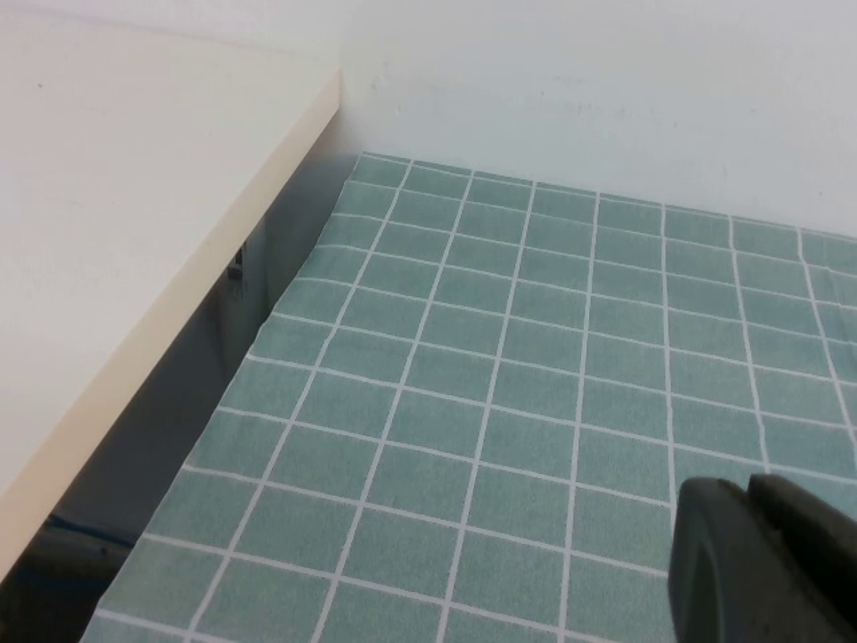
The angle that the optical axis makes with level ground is 39 degrees.
